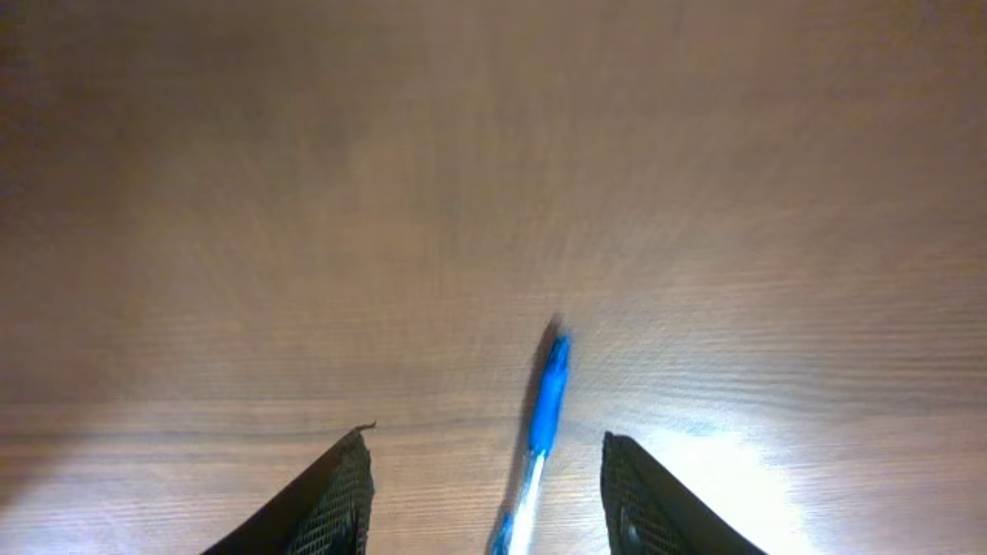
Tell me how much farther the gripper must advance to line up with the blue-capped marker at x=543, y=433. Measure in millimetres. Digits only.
101
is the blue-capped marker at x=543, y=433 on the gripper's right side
yes
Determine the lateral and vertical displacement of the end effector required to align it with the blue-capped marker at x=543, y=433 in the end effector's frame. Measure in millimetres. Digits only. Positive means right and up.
(24, -84)
